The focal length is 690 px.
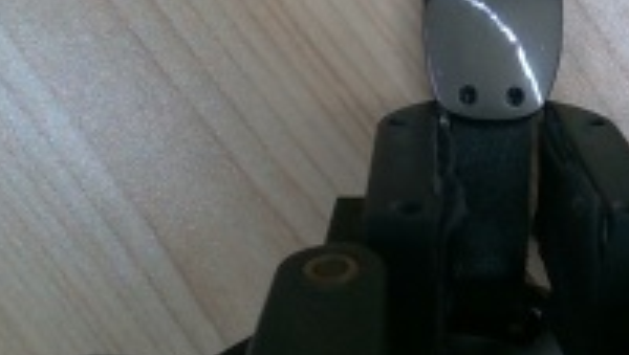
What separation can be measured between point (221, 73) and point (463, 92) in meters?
0.045

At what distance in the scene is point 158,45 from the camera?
0.115 m

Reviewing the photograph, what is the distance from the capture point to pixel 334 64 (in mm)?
110

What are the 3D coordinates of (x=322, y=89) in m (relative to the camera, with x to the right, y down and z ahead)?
(0.002, -0.014, 0.110)

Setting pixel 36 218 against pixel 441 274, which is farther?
pixel 36 218

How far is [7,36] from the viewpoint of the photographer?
0.119 m

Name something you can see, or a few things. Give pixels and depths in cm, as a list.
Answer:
- black strap [485, 202]: 8.4 cm

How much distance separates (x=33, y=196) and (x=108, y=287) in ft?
0.064

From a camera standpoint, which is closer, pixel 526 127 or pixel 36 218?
pixel 526 127

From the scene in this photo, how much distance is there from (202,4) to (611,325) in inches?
3.08

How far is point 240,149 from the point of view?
11.5 cm

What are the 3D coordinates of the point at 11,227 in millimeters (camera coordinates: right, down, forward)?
(-49, 8, 124)

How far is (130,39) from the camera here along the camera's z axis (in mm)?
115

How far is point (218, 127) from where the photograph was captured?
11.5 centimetres

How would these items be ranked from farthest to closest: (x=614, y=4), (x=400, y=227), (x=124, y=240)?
(x=124, y=240) > (x=614, y=4) > (x=400, y=227)

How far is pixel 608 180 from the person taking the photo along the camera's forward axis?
70mm

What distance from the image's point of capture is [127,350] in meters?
0.123
